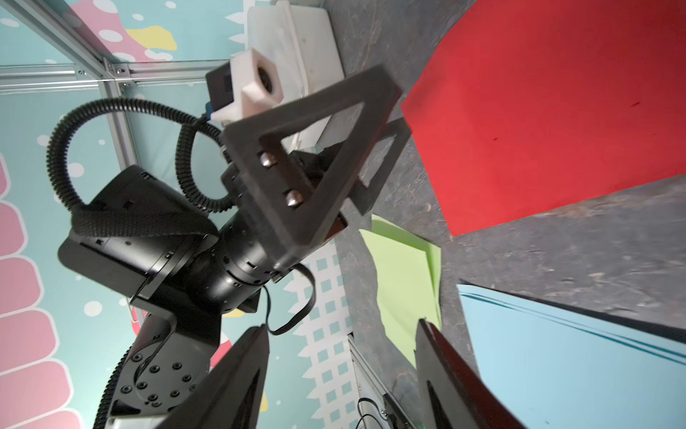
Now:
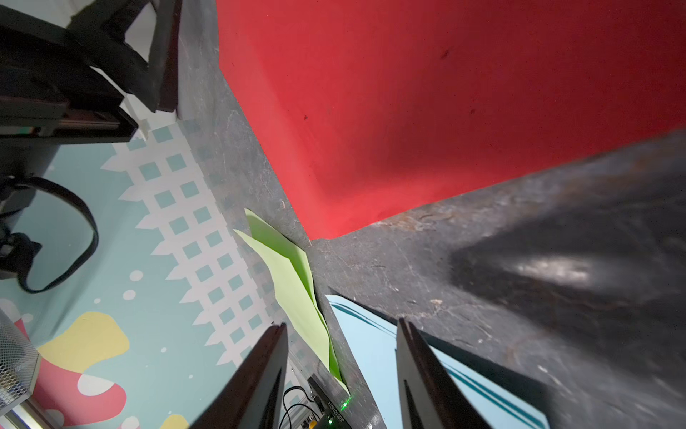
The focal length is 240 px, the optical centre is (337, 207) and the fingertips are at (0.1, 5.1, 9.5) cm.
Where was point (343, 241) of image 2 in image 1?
[496, 233]
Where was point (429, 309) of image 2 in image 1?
[586, 283]
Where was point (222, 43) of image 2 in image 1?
[415, 90]
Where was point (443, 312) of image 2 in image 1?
[603, 284]
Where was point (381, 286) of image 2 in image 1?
[533, 269]
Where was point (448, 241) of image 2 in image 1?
[618, 222]
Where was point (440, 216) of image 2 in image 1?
[614, 203]
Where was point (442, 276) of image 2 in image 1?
[606, 252]
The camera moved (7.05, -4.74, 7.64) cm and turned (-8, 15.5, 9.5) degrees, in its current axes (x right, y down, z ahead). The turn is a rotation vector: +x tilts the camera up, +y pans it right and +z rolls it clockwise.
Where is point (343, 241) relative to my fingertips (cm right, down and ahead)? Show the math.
In image 1: (496, 233)
Lens distortion: small
With the camera's turn undone = (496, 233) rotated by (8, -15.5, -9.5) degrees = (415, 180)
Disparity in x = 415 - 343 = 72 px
Pixels from centre = 415 - 337 = 78 px
Depth = (focal length · move right - pixels from centre · move ahead) / disparity = (240 · 7.05 - 78 · 7.64) / 72 = (1692 - 595.92) / 72 = 1096.08 / 72 = 15.2 cm
Right of the camera = (x - centre x) · depth / focal length = (343 - 337) · 15.2 / 240 = 0.4 cm
Down from the camera = (y - centre y) · depth / focal length = (241 - 207) · 15.2 / 240 = 2.2 cm
Offset = (right, down, depth) - fingertips = (0.4, 2.2, 15.2) - (0.1, 5.1, 9.5) = (0.3, -2.9, 5.7) cm
Would closing now pinch that exact spot? no
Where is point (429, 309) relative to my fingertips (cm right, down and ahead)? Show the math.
In image 1: (586, 283)
Lens distortion: small
With the camera's turn undone = (586, 283) rotated by (8, -15.5, -9.5) degrees = (480, 208)
Disparity in y = 208 - 309 = -101 px
Pixels from centre = 208 - 207 = 1 px
Depth = (focal length · move down - pixels from centre · move ahead) / disparity = (240 · (-4.74) - 1 · 7.64) / (-101) = (-1137.6 - 7.64) / (-101) = -1145.24 / (-101) = 11.3 cm
Right of the camera ≈ 4.4 cm
Down from the camera ≈ 4.5 cm
Offset = (right, down, depth) - fingertips = (4.4, 4.5, 11.3) - (0.1, 5.1, 9.5) = (4.3, -0.6, 1.8) cm
Would closing now pinch that exact spot? no
